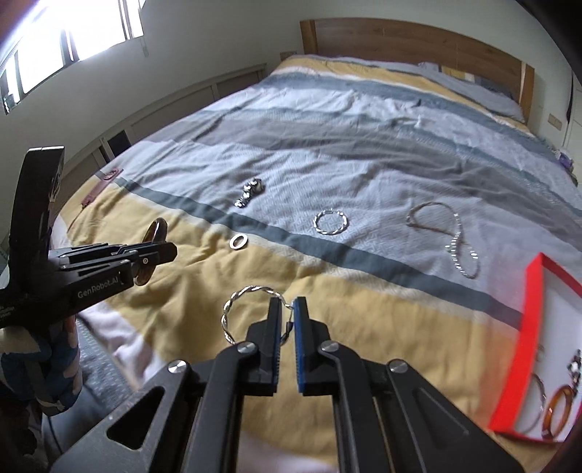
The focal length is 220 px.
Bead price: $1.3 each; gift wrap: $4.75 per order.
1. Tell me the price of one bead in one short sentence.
One bead costs $1.3.
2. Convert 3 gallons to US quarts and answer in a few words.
12 US quarts
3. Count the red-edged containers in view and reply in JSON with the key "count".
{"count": 1}
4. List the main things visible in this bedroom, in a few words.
Bed, striped bedspread, bracelets, wooden headboard, window
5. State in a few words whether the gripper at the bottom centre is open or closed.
Slightly open
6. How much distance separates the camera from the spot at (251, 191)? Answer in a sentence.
That's 31.3 centimetres.
